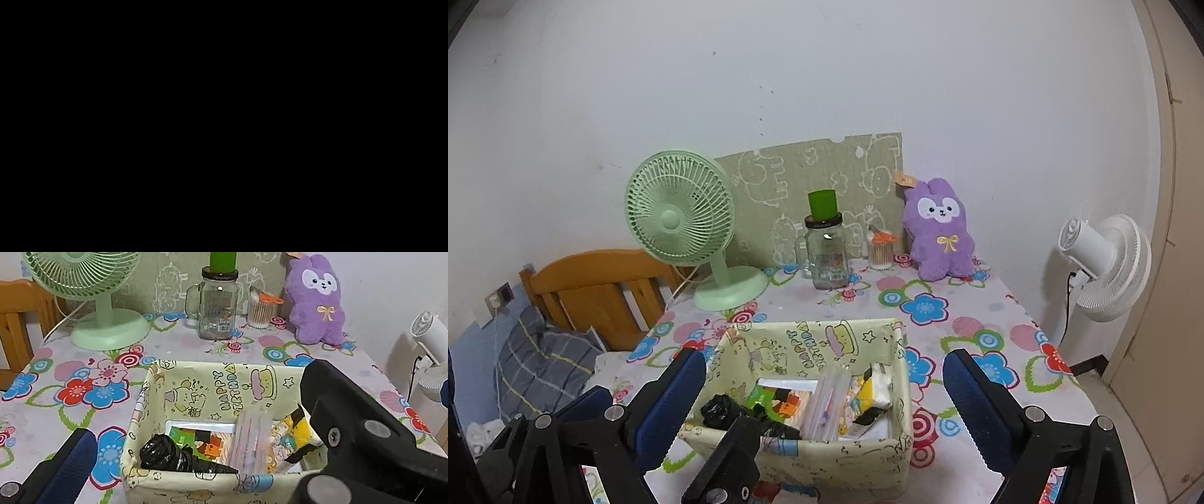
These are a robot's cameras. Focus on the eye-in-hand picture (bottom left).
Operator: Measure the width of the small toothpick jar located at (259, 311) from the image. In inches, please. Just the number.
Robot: 2.6
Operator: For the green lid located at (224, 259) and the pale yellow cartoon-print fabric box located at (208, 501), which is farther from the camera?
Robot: green lid
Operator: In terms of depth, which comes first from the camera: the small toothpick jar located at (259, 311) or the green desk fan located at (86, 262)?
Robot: green desk fan
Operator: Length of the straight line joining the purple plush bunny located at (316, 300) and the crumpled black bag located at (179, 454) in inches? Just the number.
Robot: 18.2
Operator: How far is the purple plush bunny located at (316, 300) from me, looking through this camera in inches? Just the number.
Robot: 22.1
